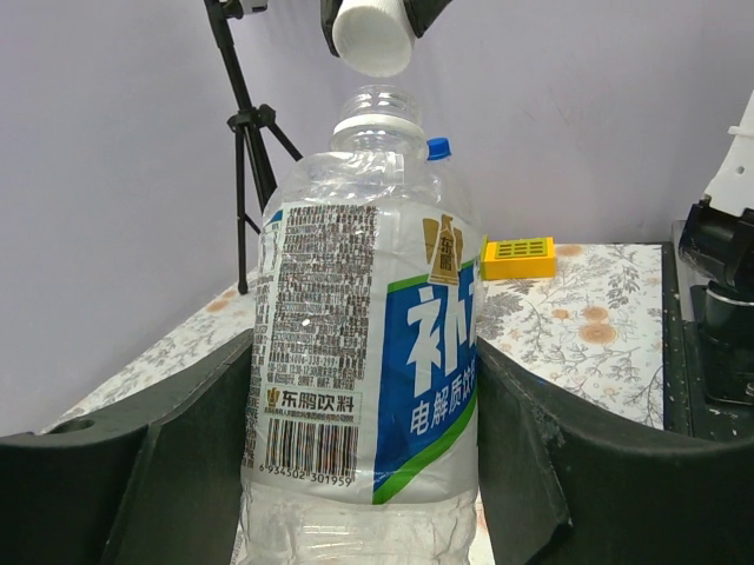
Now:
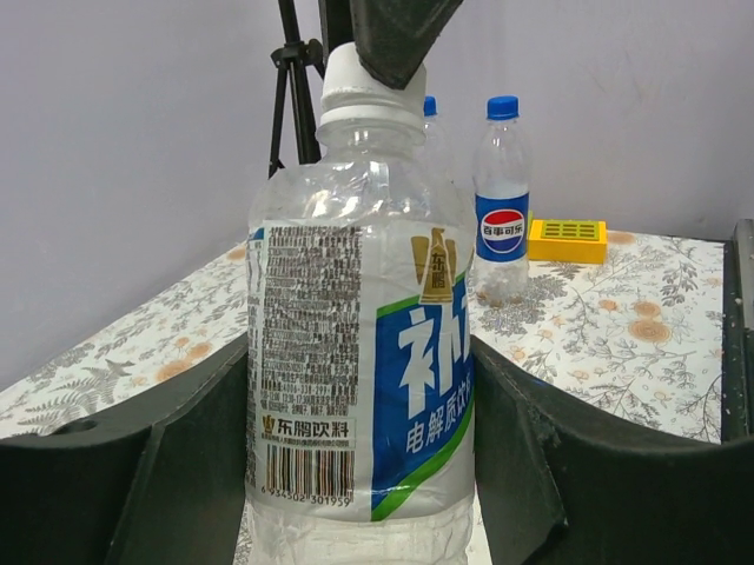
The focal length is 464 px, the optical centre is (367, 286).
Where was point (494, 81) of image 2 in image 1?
[435, 125]
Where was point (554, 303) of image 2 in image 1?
[511, 317]
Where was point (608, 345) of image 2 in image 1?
[562, 351]
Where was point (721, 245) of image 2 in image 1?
[659, 246]
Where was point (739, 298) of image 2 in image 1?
[677, 293]
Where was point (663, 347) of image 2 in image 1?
[611, 347]
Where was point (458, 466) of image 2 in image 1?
moved
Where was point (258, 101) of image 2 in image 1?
[223, 161]
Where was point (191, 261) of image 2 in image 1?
[172, 318]
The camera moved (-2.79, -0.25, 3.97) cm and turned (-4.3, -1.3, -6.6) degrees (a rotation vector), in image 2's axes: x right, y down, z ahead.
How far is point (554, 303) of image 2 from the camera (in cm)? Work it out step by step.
Same point in image 1: (511, 317)
Lens distortion: small
Without the rotation = (511, 317) rotated by (4.3, 1.3, 6.6) degrees = (520, 299)
Parallax in x = 520 - 554 = -34 px
Pixels from centre = 520 - 367 = 153 px
Depth = (focal length * move right - pixels from centre * move ahead) / parallax = (464 * (-2.79) - 153 * 3.97) / (-34) = (-1294.56 - 607.41) / (-34) = -1901.97 / (-34) = 55.9 cm
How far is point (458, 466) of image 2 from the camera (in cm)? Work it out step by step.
Same point in image 1: it moved, so can't triangulate
Depth by eye: about 11.1 cm
